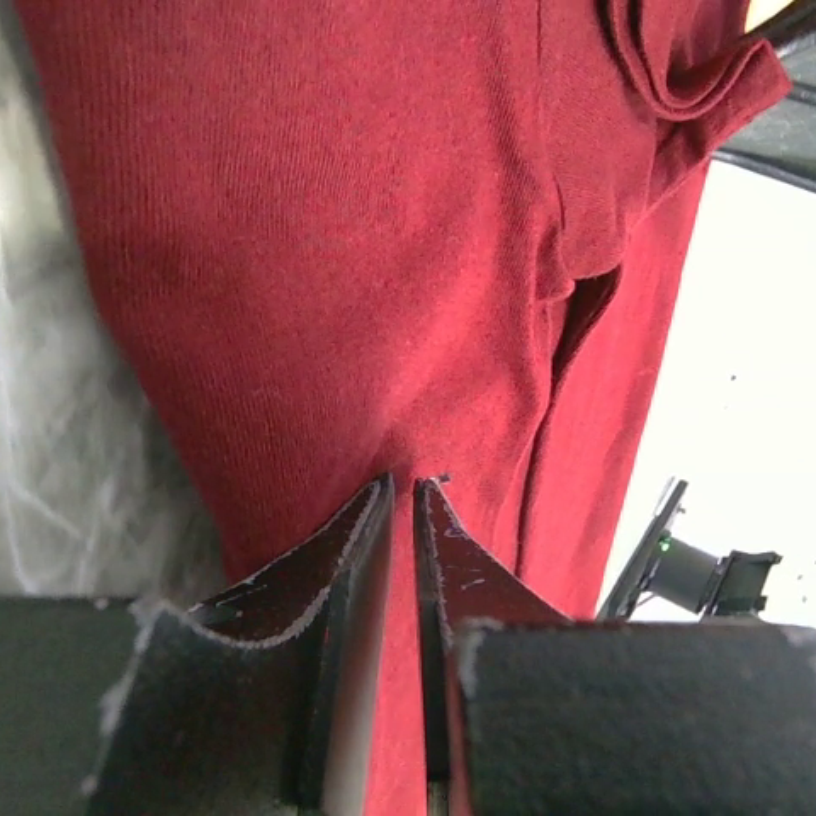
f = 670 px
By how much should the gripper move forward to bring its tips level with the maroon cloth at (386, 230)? 1.5 cm
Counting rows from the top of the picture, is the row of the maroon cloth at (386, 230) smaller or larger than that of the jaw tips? smaller
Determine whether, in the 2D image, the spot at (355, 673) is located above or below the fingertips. below
